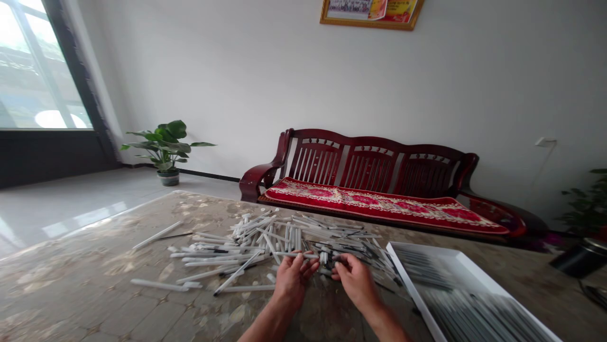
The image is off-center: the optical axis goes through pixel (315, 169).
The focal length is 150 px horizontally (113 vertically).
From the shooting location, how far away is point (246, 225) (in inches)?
20.59

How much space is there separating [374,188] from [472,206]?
30.61 inches

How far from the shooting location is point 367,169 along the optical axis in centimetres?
139.0

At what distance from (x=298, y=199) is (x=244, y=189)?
0.347m

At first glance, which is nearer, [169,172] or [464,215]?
[464,215]

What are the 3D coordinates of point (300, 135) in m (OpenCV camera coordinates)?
(-0.139, -0.422, 1.413)

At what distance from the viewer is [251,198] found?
98.2 cm

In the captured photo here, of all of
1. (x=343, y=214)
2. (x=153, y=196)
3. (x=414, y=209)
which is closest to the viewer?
(x=343, y=214)

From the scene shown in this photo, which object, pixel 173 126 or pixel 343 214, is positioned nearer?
pixel 343 214

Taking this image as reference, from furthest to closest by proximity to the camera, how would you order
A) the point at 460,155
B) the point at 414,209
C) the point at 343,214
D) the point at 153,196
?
the point at 153,196 → the point at 460,155 → the point at 414,209 → the point at 343,214

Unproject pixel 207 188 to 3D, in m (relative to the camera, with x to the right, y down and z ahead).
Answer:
(-1.225, 0.289, 1.692)

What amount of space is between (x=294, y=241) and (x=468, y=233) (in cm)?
110.8

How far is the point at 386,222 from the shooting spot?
2.918 ft

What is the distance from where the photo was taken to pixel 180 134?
4.714 ft

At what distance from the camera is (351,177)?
4.579ft

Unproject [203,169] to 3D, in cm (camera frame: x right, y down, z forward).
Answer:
(-118.7, 0.3, 158.2)

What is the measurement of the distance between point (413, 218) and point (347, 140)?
945mm

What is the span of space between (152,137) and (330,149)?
1553 mm

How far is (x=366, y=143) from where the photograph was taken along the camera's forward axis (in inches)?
54.53

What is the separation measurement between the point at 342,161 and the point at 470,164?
109.0cm

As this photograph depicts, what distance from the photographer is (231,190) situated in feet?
5.780

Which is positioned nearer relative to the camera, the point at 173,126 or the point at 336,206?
the point at 336,206

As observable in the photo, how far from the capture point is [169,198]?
645 millimetres
